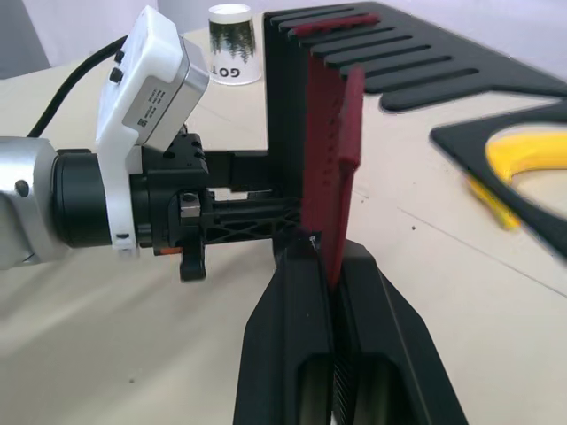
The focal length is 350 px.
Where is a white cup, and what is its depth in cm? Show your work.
Location: (235, 65)
Edges: (211, 44), (255, 43)
Size in pixels = √((255 − 211)² + (44 − 43)²) = 44 px
True size ≈ 6.2 cm
Depth = focal length × true size ÷ size in pixels = 350 × 6.2 ÷ 44 = 49.3 cm
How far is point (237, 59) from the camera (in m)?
0.492
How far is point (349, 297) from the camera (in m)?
0.065
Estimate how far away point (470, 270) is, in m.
0.259
